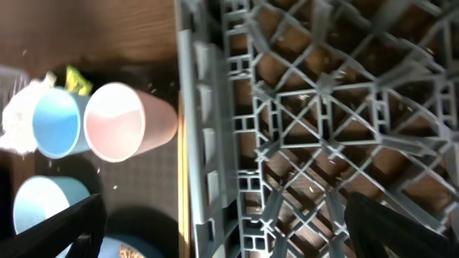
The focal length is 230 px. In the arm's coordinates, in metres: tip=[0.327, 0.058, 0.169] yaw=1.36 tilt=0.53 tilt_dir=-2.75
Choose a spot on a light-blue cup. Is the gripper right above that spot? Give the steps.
Light-blue cup: pixel (61, 106)
Spot straight below the gripper: (277, 159)
Error right in the image ≈ -0.248 m
Error up in the image ≈ 0.059 m
Image right, in the arm's axes = (cos(yaw), sin(yaw)) = (cos(1.36), sin(1.36)) = (0.209, 0.978)
Image up, in the arm's axes = (-sin(yaw), cos(yaw)) = (-0.978, 0.209)
Move = error right · image right + error up · image up = -0.248 · (0.209, 0.978) + 0.059 · (-0.978, 0.209) = (-0.110, -0.230) m
Target = tip + move = (0.327, 0.058) + (-0.110, -0.230) = (0.217, -0.172) m
Length of the move = √((-0.110)² + (-0.230)²) = 0.255 m
Lined up (within 0.02 m)? 0.255 ≥ 0.02, so no
